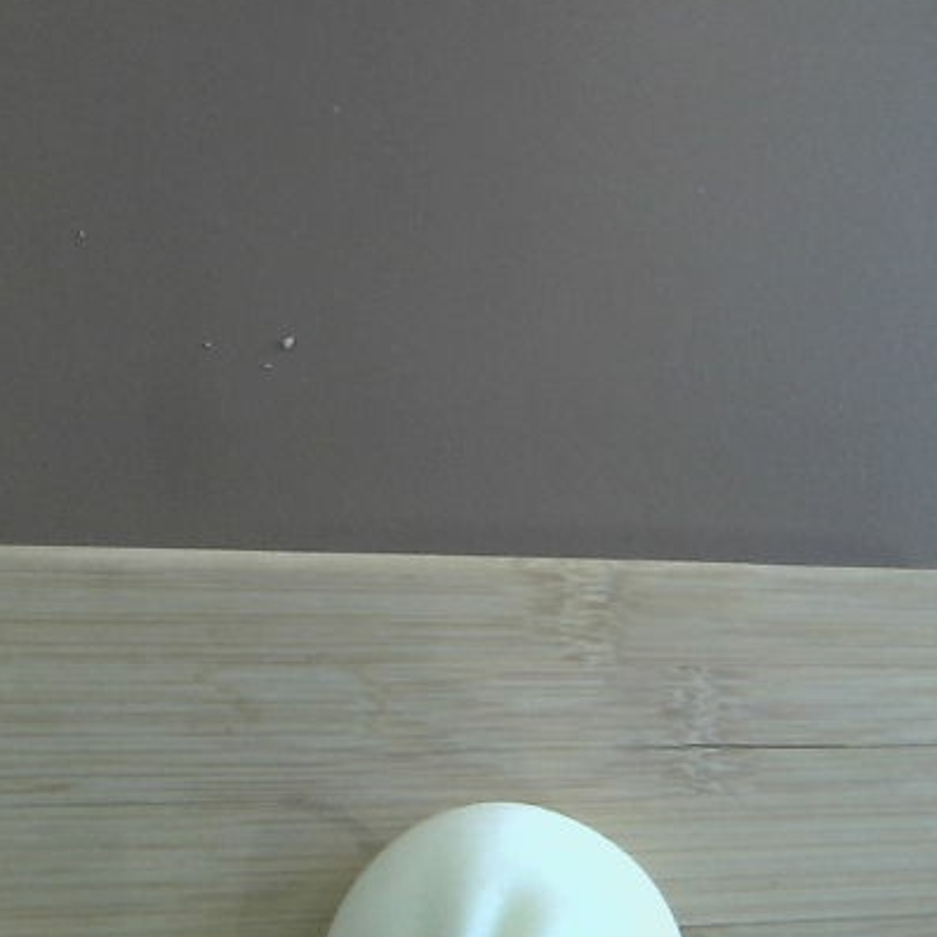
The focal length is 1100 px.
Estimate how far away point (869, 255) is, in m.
0.255
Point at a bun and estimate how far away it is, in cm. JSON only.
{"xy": [502, 902], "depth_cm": 16.4}
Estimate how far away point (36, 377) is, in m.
0.210
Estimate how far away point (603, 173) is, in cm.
24.5
